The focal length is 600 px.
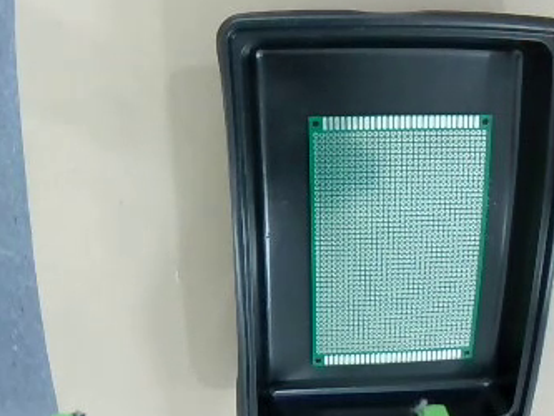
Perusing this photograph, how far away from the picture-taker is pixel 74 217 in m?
0.26

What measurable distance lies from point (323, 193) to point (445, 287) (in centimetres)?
7.3

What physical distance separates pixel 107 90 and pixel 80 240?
2.77 inches

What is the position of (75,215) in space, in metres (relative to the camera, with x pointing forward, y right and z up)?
(0.261, -0.091, -0.003)

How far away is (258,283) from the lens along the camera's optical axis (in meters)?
0.25

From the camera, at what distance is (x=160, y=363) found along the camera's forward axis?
11.20 inches

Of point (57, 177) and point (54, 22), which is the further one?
point (57, 177)

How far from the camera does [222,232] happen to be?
26.3 centimetres

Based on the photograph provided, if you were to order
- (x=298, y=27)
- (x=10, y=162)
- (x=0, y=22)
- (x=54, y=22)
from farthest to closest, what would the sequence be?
(x=10, y=162), (x=0, y=22), (x=54, y=22), (x=298, y=27)

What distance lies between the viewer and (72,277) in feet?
0.89

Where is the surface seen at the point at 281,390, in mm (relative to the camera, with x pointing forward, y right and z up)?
(284, 3, -89)

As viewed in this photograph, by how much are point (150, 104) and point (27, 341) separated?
119.8cm

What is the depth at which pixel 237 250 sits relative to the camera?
23.2 centimetres

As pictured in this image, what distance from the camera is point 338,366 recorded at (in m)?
0.28

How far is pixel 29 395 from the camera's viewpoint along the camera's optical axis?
4.316 feet

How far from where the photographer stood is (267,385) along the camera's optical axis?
27.6 cm

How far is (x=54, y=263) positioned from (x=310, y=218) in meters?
0.12

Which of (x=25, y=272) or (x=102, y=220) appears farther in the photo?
(x=25, y=272)

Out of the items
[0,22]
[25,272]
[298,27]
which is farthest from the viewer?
[25,272]

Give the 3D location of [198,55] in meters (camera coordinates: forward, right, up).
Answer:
(0.240, -0.032, 0.063)

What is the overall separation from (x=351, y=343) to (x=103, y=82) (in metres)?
0.17

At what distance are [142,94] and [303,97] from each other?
6.7 centimetres
